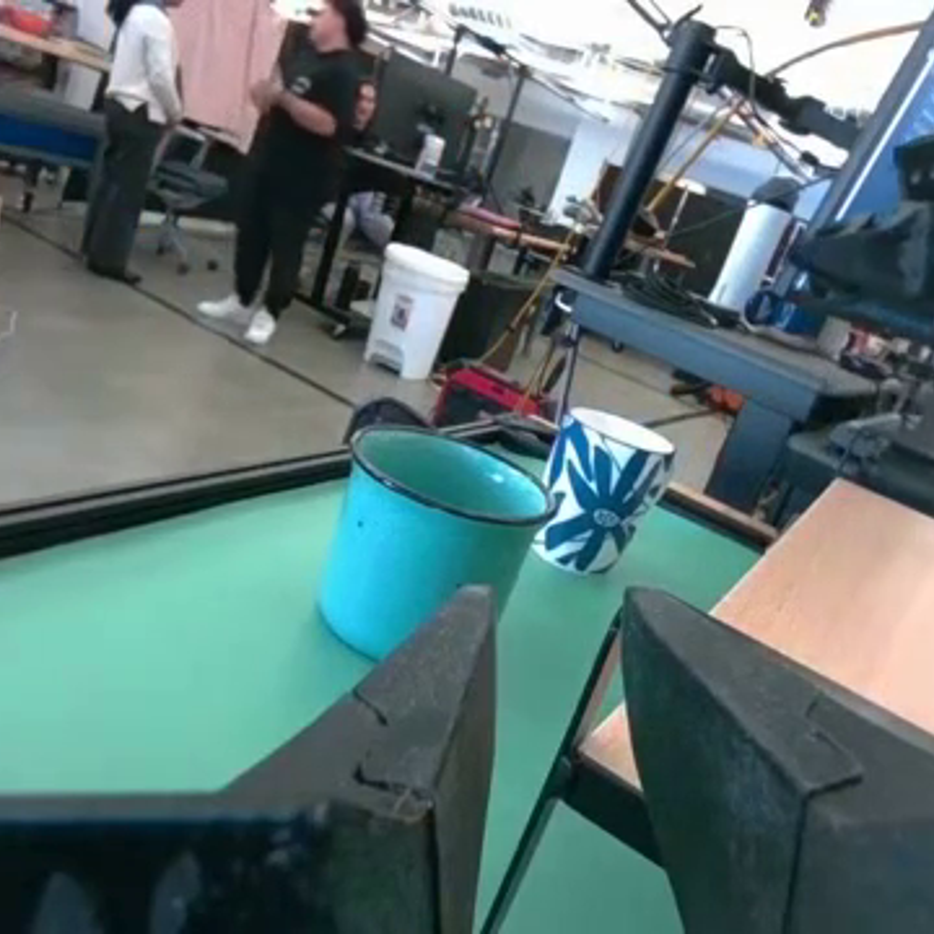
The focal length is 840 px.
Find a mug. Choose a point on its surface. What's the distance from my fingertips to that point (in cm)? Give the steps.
Where the fingertips would meet: at (563, 621), depth: about 11.0 cm
Mug: at (613, 455), depth: about 57.0 cm
Ahead = object depth - fingertip depth = 57.0 - 11.0 = 46.0 cm
Right of the fingertips: about 7.7 cm
Down from the fingertips: about -3.2 cm
Straight-line distance = sqrt(ahead^2 + right^2 + down^2) = sqrt(46.0^2 + 7.7^2 + (-3.2)^2) = 46.7 cm
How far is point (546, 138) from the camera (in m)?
4.838
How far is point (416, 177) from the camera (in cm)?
407.5
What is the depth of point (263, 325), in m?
3.726
